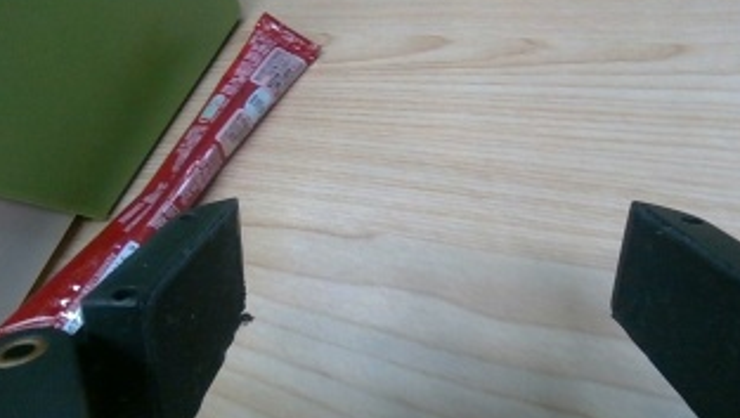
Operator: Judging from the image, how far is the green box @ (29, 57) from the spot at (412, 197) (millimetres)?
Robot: 117 millimeters
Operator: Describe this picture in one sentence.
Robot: Two dark gripper fingers are open above a light wood-grain surface, with a long, thin red packet lying on the left next to a green object.
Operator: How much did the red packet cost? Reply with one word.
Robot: Unknown
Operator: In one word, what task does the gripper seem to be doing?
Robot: Grasping
